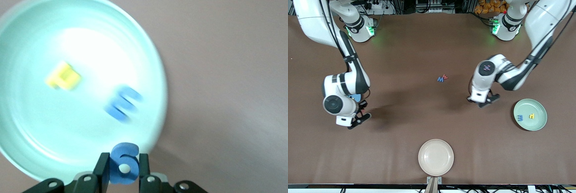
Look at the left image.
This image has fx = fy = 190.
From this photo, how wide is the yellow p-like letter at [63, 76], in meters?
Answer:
I'd estimate 0.030 meters.
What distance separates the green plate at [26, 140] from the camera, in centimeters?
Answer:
Around 22.0 centimeters.
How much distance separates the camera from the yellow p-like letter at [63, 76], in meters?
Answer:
Depth: 0.214 meters.
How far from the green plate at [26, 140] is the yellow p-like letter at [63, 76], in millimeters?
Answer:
My estimate is 87 millimeters.
